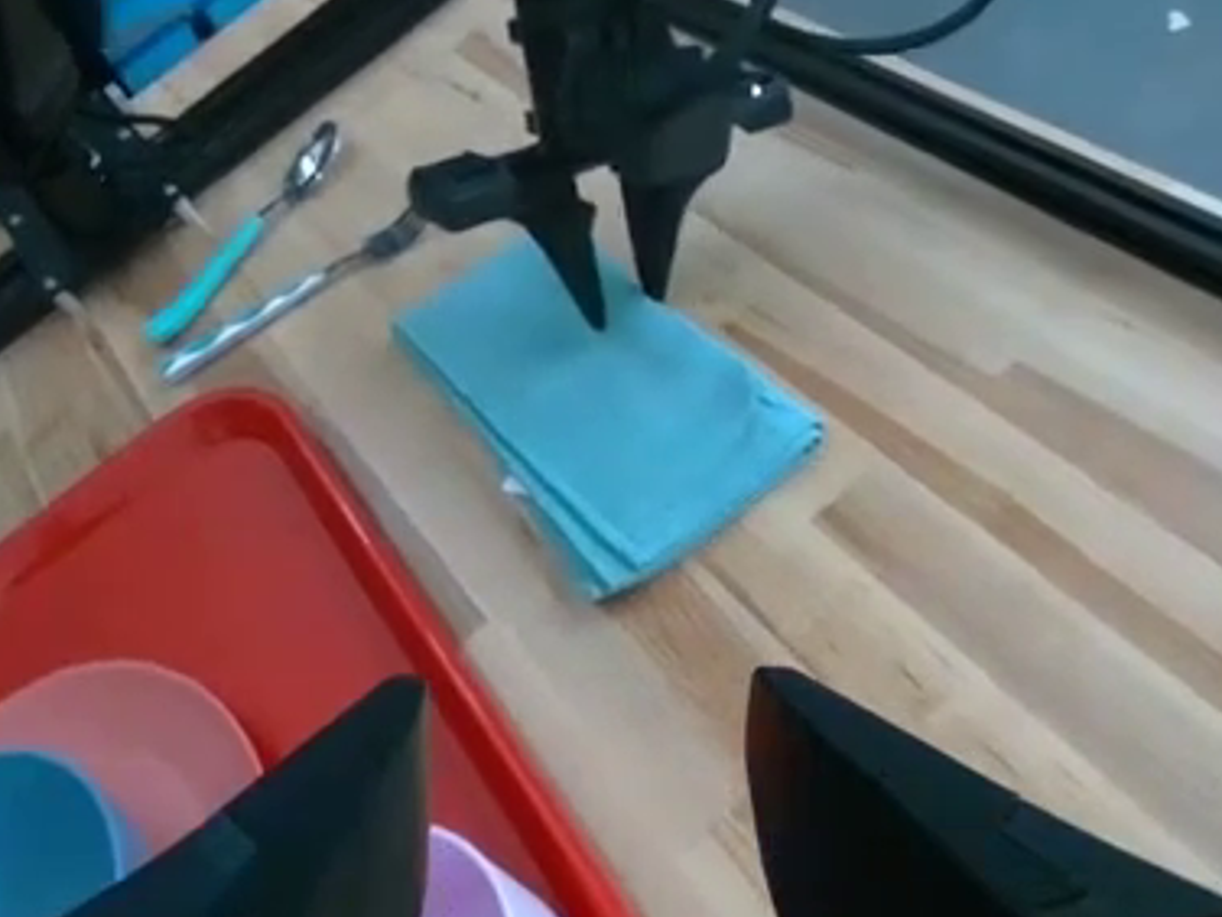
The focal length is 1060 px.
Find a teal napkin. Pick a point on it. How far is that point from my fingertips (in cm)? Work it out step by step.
Where the fingertips would meet: at (586, 712), depth ≈ 10.9 cm
Teal napkin: at (635, 421), depth ≈ 49.7 cm
Forward = object depth − fingertip depth = 49.7 − 10.9 = 38.8 cm
Right of the fingertips ≈ 6.1 cm
Down from the fingertips ≈ -7.1 cm
Straight-line distance = √(forward² + right² + down²) = √(38.8² + 6.1² + (-7.1)²) = 39.9 cm
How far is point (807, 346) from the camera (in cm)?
48.8
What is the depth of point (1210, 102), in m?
1.566
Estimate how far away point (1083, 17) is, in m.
1.749
